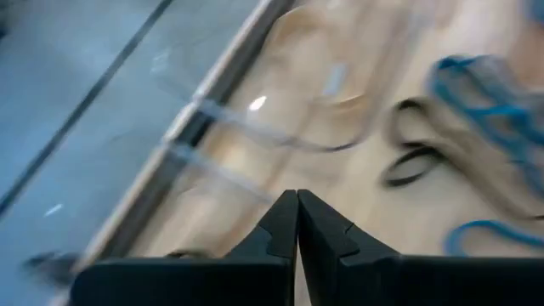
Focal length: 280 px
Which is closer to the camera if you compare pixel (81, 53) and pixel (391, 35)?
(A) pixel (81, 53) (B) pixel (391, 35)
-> B
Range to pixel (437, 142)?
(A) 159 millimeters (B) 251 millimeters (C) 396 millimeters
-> B
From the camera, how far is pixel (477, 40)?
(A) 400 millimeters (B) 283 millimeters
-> B
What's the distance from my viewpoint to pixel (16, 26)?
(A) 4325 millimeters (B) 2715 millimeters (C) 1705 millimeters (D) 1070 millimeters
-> C
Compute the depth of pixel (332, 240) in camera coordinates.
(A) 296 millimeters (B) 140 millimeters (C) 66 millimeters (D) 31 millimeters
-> C
